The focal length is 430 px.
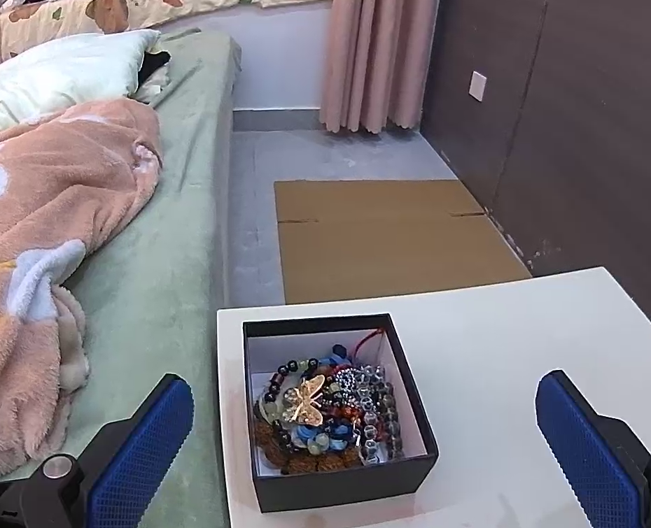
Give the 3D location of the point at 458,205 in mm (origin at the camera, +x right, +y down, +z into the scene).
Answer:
(457, -203, 1424)

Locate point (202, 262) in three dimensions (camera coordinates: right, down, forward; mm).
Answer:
(-134, -1, 457)

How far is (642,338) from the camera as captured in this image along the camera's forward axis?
0.365 m

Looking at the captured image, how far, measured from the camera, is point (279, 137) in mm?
1771

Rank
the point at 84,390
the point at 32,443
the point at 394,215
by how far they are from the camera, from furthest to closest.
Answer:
1. the point at 394,215
2. the point at 84,390
3. the point at 32,443

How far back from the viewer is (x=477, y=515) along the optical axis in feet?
0.803

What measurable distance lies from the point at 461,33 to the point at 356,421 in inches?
61.87

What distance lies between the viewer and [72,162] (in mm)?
460

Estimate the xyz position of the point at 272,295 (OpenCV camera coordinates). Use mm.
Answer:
(-130, 77, 1052)

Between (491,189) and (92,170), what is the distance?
3.992ft

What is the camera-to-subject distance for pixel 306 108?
178.4 centimetres

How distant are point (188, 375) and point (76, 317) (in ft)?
0.384

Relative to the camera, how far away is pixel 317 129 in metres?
1.849

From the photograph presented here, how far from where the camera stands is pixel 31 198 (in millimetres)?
390

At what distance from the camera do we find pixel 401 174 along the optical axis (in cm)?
157.8

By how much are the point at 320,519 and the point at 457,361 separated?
0.180 metres

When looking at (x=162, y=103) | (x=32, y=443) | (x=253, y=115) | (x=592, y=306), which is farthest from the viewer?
(x=253, y=115)

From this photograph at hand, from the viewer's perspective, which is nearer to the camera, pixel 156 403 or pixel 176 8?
pixel 156 403

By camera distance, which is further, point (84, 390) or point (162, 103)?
point (162, 103)

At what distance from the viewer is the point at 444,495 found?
258mm

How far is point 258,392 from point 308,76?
5.443 ft

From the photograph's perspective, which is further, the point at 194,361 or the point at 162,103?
the point at 162,103

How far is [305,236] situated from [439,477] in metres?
1.013
